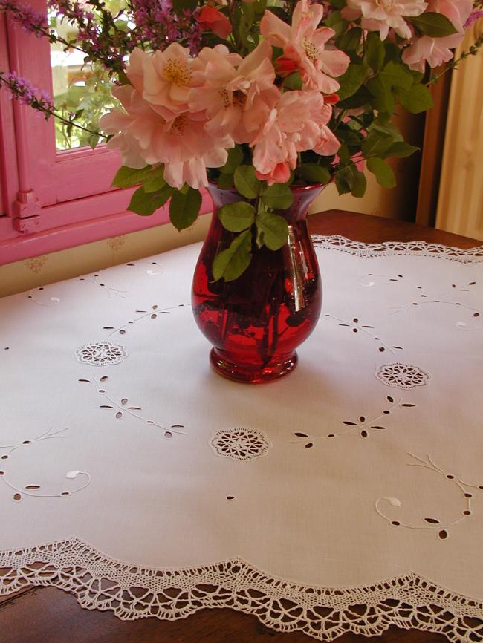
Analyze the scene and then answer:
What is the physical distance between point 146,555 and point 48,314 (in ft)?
1.92

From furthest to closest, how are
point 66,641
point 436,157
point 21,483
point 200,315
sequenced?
point 436,157 → point 200,315 → point 21,483 → point 66,641

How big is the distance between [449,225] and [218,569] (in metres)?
1.67

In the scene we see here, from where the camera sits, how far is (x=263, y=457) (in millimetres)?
939

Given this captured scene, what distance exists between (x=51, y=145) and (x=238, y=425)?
68cm

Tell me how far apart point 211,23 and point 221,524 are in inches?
20.0

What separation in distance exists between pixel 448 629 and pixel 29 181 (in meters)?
1.01

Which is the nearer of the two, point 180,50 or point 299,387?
point 180,50

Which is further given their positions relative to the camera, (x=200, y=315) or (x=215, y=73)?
(x=200, y=315)

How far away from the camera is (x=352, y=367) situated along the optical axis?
114 cm

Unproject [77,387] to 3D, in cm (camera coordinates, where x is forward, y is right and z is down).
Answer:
(108, -22, 9)

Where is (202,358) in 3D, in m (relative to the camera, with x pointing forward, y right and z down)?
(1.15, -0.06, 0.05)

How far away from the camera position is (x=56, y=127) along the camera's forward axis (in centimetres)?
144

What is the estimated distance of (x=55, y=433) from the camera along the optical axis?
98 centimetres

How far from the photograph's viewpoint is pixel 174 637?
0.71 m

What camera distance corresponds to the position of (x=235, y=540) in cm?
81

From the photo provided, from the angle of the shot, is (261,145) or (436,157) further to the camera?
(436,157)

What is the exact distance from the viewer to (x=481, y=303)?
1.33 m

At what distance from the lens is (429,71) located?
85.7 inches

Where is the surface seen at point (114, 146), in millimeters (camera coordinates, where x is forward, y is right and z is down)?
(824, -129, -178)

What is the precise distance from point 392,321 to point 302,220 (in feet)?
1.05

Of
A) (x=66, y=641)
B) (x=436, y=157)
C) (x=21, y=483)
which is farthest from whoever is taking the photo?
(x=436, y=157)

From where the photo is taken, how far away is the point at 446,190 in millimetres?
2213
